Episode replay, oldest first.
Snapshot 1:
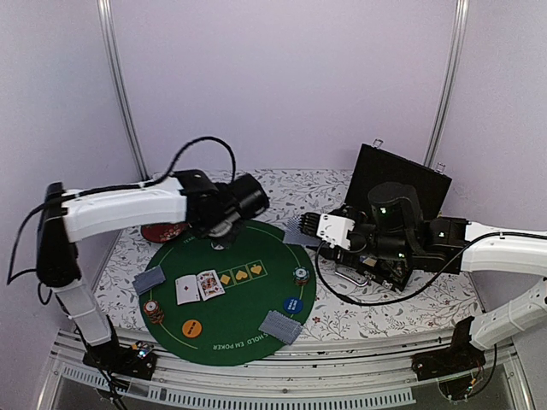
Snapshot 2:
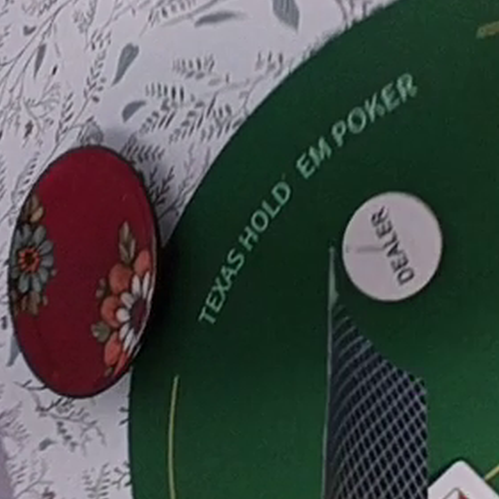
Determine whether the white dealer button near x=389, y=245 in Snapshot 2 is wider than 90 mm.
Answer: no
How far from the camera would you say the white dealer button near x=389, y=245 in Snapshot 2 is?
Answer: 265 mm
